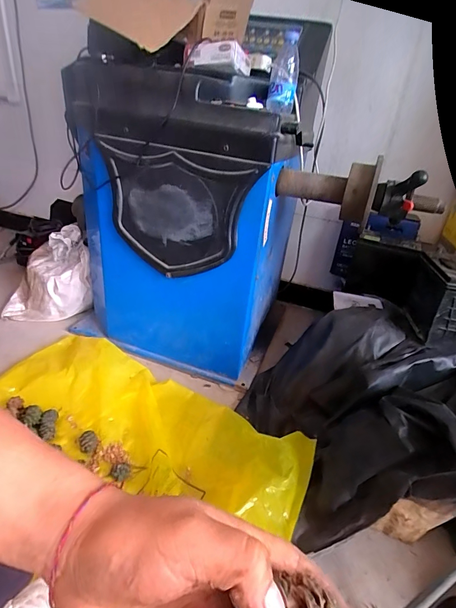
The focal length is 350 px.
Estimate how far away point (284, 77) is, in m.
0.832
